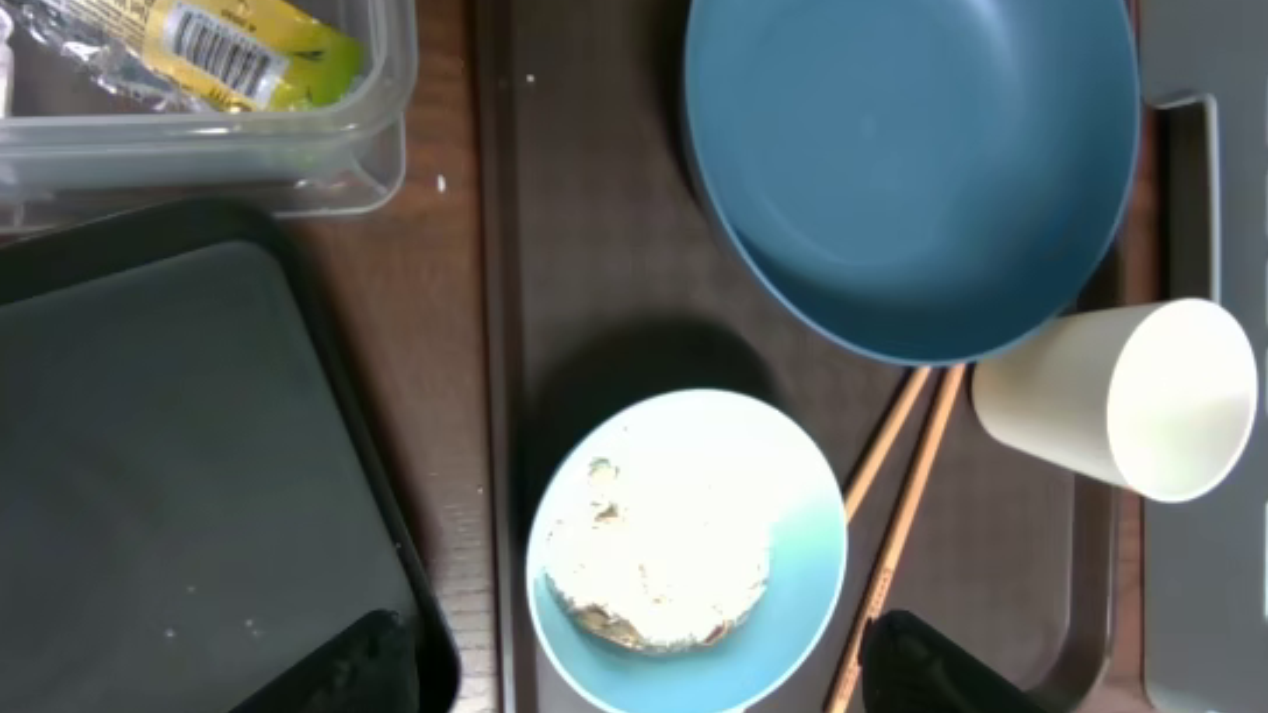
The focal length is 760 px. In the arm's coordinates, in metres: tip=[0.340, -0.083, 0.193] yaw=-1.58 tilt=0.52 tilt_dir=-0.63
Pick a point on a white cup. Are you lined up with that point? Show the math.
White cup: pixel (1119, 394)
Going straight down, the gripper lands at: (463, 450)
Error right in the image ≈ 0.220 m
Error up in the image ≈ 0.025 m
Image right, in the arm's axes = (cos(yaw), sin(yaw)) = (cos(-1.58), sin(-1.58)) = (-0.009, -1.000)
Image up, in the arm's axes = (-sin(yaw), cos(yaw)) = (1.000, -0.009)
Move = error right × image right + error up × image up = 0.220 × (-0.009, -1.000) + 0.025 × (1.000, -0.009) = (0.023, -0.220) m
Target = tip + move = (0.340, -0.083) + (0.023, -0.220) = (0.363, -0.303) m
Length of the move = √(0.023² + (-0.220)²) = 0.221 m
Lined up (within 0.02 m)? 0.221 ≥ 0.02, so no
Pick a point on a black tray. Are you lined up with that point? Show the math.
Black tray: pixel (196, 255)
Going straight down, the gripper lands at: (463, 450)
Error right in the image ≈ -0.089 m
Error up in the image ≈ 0.069 m
Image right, in the arm's axes = (cos(yaw), sin(yaw)) = (cos(-1.58), sin(-1.58)) = (-0.009, -1.000)
Image up, in the arm's axes = (-sin(yaw), cos(yaw)) = (1.000, -0.009)
Move = error right × image right + error up × image up = -0.089 × (-0.009, -1.000) + 0.069 × (1.000, -0.009) = (0.070, 0.088) m
Target = tip + move = (0.340, -0.083) + (0.070, 0.088) = (0.410, 0.005) m
Length of the move = √(0.070² + 0.088²) = 0.112 m
Lined up (within 0.02 m)? 0.112 ≥ 0.02, so no
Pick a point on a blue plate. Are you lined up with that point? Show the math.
Blue plate: pixel (912, 89)
Going straight down, the gripper lands at: (463, 450)
Error right in the image ≈ 0.191 m
Error up in the image ≈ 0.155 m
Image right, in the arm's axes = (cos(yaw), sin(yaw)) = (cos(-1.58), sin(-1.58)) = (-0.009, -1.000)
Image up, in the arm's axes = (-sin(yaw), cos(yaw)) = (1.000, -0.009)
Move = error right × image right + error up × image up = 0.191 × (-0.009, -1.000) + 0.155 × (1.000, -0.009) = (0.153, -0.192) m
Target = tip + move = (0.340, -0.083) + (0.153, -0.192) = (0.493, -0.275) m
Length of the move = √(0.153² + (-0.192)²) = 0.246 m
Lined up (within 0.02 m)? 0.246 ≥ 0.02, so no
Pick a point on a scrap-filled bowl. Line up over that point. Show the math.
Scrap-filled bowl: pixel (700, 467)
Going straight down, the gripper lands at: (463, 450)
Error right in the image ≈ 0.089 m
Error up in the image ≈ -0.006 m
Image right, in the arm's axes = (cos(yaw), sin(yaw)) = (cos(-1.58), sin(-1.58)) = (-0.009, -1.000)
Image up, in the arm's axes = (-sin(yaw), cos(yaw)) = (1.000, -0.009)
Move = error right × image right + error up × image up = 0.089 × (-0.009, -1.000) + (-0.006) × (1.000, -0.009) = (-0.007, -0.089) m
Target = tip + move = (0.340, -0.083) + (-0.007, -0.089) = (0.333, -0.172) m
Length of the move = √((-0.007)² + (-0.089)²) = 0.089 m
Lined up before moving (within 0.02 m)? 0.089 ≥ 0.02, so no
